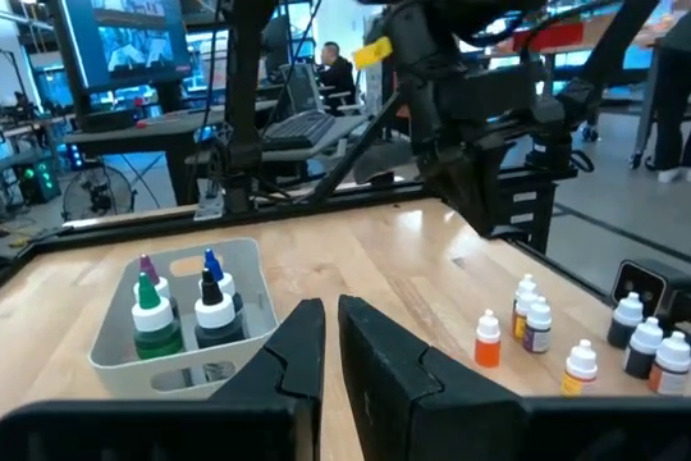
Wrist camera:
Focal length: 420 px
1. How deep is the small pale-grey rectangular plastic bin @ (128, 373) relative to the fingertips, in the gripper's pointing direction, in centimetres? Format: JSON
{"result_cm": 13.0}
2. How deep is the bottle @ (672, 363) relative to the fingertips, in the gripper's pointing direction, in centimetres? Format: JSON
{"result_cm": 14.2}
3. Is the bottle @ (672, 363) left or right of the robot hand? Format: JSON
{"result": "right"}
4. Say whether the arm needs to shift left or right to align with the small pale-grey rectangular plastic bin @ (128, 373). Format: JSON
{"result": "left"}
